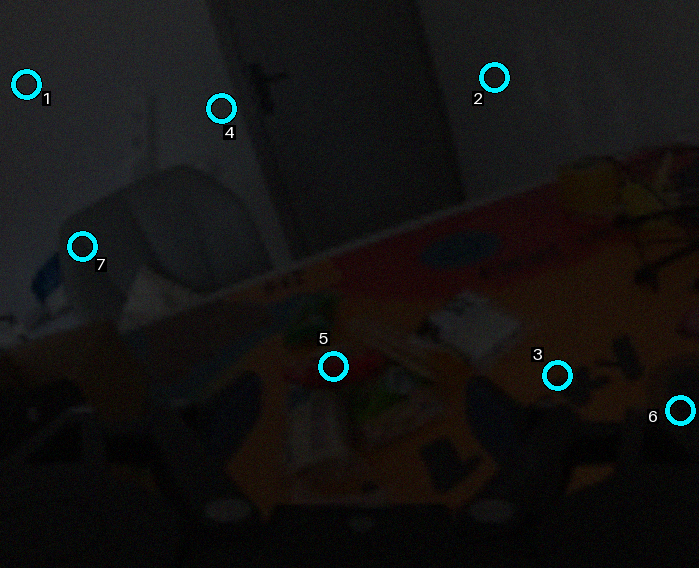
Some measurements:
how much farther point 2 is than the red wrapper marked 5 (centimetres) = 104.1
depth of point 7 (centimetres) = 83.6
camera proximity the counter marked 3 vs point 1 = counter marked 3
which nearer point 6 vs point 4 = point 6
